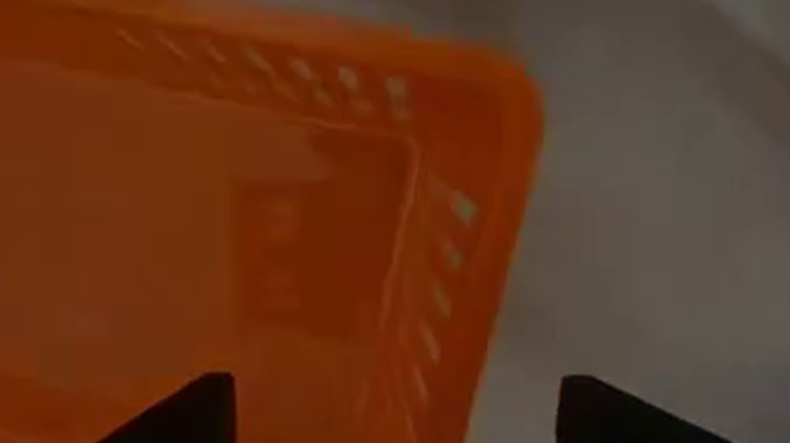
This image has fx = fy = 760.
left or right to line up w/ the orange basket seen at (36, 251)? left
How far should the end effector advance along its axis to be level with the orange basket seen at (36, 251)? 6.1cm
